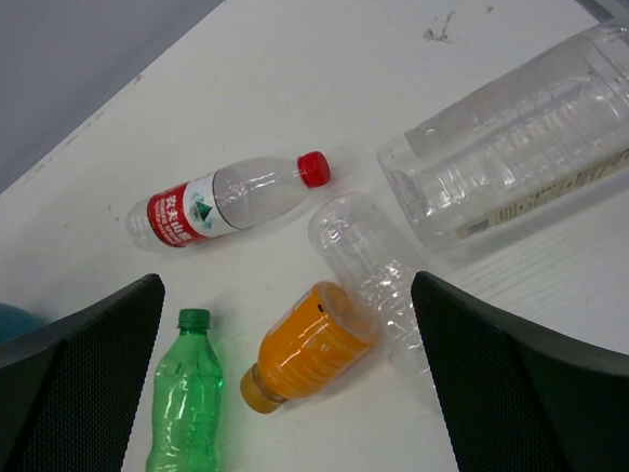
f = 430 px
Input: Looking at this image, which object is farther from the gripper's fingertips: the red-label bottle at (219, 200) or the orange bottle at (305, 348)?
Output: red-label bottle
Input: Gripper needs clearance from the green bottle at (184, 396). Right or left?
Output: right
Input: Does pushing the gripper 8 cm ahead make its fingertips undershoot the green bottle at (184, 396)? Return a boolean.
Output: false
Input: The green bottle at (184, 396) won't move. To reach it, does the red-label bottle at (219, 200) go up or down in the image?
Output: down
